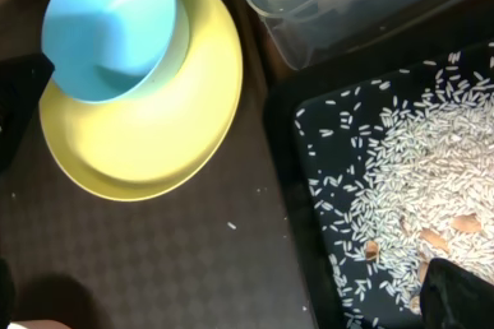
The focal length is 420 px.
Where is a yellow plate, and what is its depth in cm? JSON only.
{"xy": [132, 146], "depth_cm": 33.2}
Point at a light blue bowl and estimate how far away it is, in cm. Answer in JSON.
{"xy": [115, 23], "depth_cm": 34.9}
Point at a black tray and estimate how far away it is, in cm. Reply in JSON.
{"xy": [418, 46], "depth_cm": 25.8}
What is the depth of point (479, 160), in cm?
24.0
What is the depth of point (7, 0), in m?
0.397
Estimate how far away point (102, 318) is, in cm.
33.1
